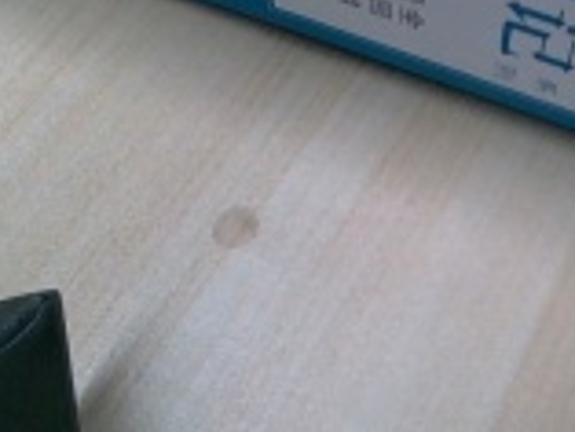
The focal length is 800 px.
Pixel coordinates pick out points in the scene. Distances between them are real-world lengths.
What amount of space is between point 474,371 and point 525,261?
18 millimetres

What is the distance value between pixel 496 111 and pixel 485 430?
0.163 feet

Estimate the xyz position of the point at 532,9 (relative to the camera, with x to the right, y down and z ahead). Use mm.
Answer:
(31, -26, 98)

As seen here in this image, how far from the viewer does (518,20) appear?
10.1 cm

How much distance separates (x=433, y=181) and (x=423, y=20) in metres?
0.023

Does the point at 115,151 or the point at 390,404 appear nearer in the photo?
the point at 390,404

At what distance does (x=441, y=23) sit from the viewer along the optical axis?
4.31 inches

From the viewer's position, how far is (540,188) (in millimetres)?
113

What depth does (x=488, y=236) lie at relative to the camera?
11.0 centimetres

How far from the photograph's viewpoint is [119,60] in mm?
133

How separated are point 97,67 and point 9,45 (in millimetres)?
16

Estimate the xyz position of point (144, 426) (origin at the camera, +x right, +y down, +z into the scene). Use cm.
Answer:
(-1.8, 2.7, 10.1)

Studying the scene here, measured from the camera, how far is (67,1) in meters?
0.140

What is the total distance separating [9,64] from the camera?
134 mm

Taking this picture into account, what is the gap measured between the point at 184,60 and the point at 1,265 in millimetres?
42

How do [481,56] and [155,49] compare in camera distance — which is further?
[155,49]

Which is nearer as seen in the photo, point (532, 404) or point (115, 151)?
point (532, 404)

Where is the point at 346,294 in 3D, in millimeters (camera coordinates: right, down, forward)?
(8, 11, 108)

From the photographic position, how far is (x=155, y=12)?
0.137 metres

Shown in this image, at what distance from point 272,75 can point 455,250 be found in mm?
42

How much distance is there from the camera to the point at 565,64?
0.102m
